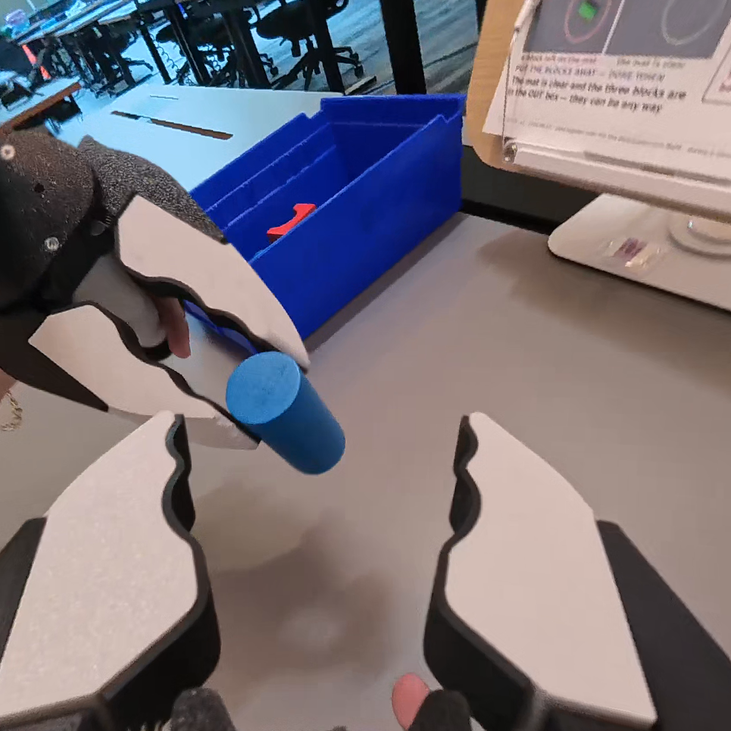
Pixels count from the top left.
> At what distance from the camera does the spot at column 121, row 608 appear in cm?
About 6.3 centimetres from the camera.
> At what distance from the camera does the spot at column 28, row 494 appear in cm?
About 41.3 centimetres from the camera.
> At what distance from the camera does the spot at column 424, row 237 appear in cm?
About 53.2 centimetres from the camera.
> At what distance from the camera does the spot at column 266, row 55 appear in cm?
About 442.3 centimetres from the camera.
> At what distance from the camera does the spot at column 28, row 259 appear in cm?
About 17.6 centimetres from the camera.
